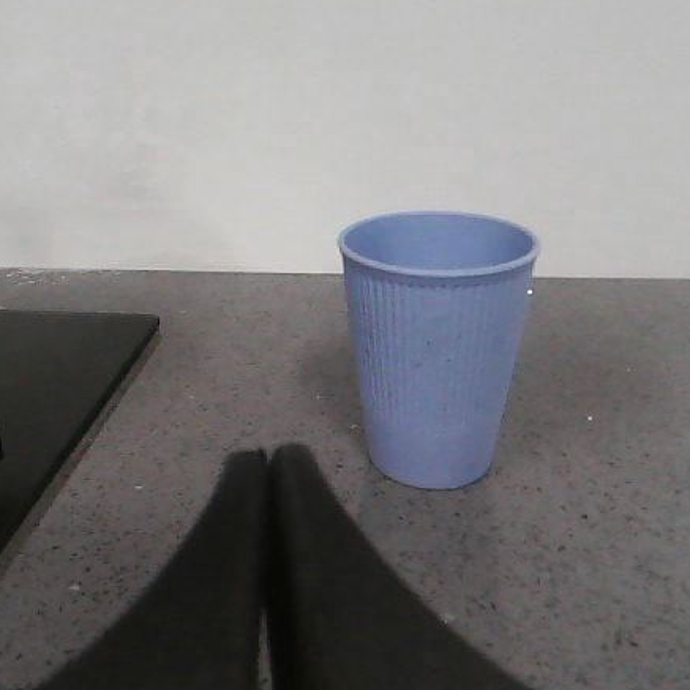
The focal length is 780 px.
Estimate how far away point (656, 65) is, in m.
0.51
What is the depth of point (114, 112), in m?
0.56
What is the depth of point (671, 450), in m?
0.36
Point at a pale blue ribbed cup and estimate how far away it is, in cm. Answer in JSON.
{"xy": [438, 280], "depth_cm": 28.4}
